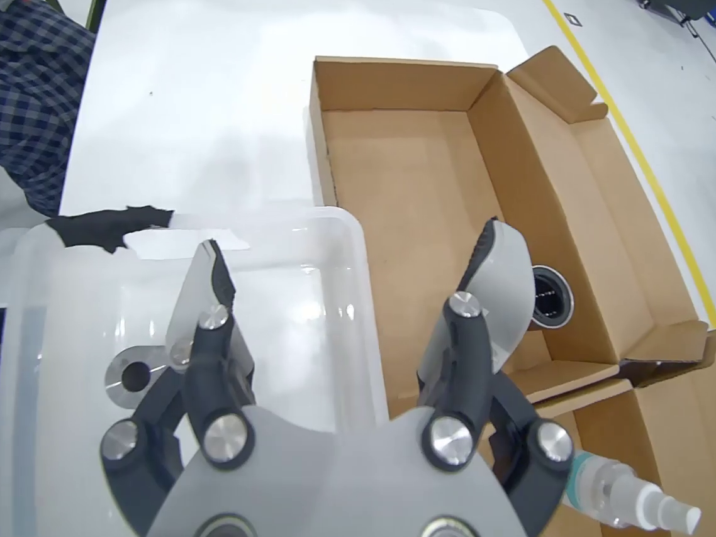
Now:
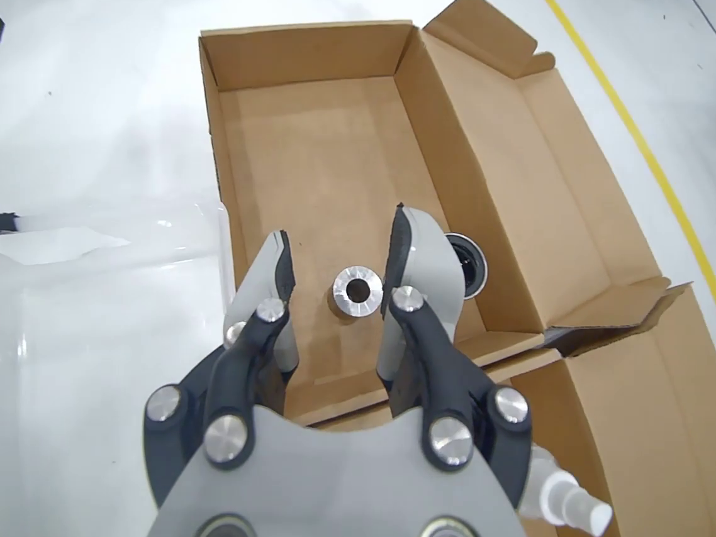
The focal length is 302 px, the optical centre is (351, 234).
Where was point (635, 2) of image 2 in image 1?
[654, 52]
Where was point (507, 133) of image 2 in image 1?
[573, 175]
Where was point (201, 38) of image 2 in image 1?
[315, 62]
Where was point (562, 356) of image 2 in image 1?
[633, 387]
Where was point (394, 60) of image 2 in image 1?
[471, 98]
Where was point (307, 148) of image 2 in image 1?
[391, 171]
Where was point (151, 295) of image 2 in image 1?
[248, 298]
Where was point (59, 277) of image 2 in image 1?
[160, 273]
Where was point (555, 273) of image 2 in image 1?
[621, 310]
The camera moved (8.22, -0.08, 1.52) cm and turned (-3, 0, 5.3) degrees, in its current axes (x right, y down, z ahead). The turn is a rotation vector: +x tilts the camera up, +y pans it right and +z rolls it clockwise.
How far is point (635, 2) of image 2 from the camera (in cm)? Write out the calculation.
Match in image 1: (654, 52)
Lens distortion: too large to triangulate
Estimated depth ≈ 195.3 cm
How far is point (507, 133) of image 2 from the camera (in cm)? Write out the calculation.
Match in image 1: (573, 175)
Lens distortion: too large to triangulate
Estimated depth ≈ 31.5 cm
